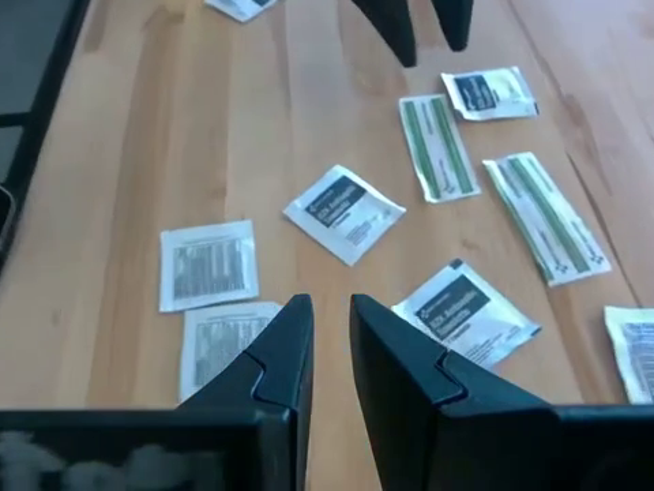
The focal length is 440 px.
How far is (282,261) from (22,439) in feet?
0.748

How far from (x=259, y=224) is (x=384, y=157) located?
0.094 metres

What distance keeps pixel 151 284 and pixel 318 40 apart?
0.236 metres

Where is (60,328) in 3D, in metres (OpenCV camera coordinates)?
(-0.152, 0.047, 0.242)

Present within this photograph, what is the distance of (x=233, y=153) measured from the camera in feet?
0.991

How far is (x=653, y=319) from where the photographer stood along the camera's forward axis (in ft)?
0.772

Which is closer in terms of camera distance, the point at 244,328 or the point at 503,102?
the point at 244,328

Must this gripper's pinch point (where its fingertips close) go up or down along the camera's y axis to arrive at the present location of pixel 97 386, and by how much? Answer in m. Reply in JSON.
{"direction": "down", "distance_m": 0.057}

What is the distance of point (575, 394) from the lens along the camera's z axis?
0.219m

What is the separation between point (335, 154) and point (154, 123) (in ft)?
0.453

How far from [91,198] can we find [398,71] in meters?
0.238

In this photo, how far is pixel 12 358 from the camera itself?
0.769ft

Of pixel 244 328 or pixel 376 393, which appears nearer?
pixel 376 393

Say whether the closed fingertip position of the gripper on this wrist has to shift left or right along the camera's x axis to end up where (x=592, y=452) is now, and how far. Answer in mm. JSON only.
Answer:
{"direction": "right", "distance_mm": 18}

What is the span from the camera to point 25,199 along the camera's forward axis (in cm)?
28.8

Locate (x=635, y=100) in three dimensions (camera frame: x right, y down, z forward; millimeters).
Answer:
(209, -98, 312)

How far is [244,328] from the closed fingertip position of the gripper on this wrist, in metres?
0.140

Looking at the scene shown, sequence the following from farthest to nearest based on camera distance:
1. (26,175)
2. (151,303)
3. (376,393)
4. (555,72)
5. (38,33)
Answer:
(38,33)
(555,72)
(26,175)
(151,303)
(376,393)

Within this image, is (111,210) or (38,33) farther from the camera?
(38,33)

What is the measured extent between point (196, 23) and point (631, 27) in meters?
0.347

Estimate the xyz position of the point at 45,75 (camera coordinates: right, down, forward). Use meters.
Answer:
(-0.236, -0.143, 0.354)

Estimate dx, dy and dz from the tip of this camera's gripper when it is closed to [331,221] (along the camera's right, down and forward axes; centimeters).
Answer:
(-0.1, -3.2, 15.9)

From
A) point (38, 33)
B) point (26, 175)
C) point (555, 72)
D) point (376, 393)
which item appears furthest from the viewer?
point (38, 33)

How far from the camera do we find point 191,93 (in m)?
0.334

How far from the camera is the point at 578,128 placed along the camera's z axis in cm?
30.2

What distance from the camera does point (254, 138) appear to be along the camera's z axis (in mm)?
308

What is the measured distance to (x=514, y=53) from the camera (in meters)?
0.340
